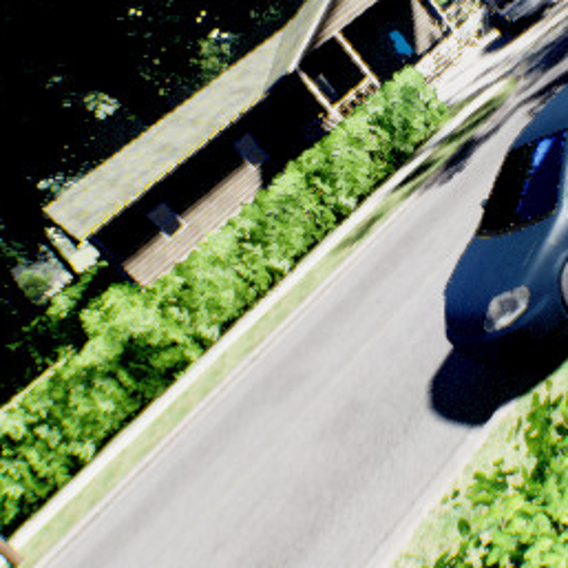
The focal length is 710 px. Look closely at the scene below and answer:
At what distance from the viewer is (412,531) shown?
20.9 ft

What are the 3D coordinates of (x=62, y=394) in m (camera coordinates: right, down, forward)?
(-4.80, 2.34, 18.03)

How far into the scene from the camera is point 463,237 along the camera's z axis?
11565 millimetres

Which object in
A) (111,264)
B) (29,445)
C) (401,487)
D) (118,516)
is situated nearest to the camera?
(401,487)

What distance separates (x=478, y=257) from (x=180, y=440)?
8653mm

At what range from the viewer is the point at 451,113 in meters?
21.4

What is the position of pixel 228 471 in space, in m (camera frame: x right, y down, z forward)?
(-0.68, 2.64, 11.17)

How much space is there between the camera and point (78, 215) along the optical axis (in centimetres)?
3362

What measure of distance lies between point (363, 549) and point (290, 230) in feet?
41.7

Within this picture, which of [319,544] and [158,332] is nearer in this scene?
[319,544]

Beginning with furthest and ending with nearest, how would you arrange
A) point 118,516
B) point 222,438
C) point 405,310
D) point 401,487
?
point 118,516, point 222,438, point 405,310, point 401,487

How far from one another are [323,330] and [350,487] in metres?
5.33

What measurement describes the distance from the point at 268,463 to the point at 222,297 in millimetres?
8867

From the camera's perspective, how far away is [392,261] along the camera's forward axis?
13455 millimetres

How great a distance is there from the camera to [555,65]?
16440mm

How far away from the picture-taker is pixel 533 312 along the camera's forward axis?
20.5 ft

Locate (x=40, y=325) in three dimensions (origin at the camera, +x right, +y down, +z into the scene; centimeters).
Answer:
(-1369, 202, 4612)

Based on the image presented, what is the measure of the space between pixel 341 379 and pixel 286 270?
27.9 feet

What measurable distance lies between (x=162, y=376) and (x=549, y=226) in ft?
42.5

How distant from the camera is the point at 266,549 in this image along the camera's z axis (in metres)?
8.45

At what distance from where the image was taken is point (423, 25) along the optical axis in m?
36.4

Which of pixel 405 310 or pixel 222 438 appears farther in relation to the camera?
pixel 222 438

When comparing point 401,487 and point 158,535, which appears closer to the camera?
point 401,487
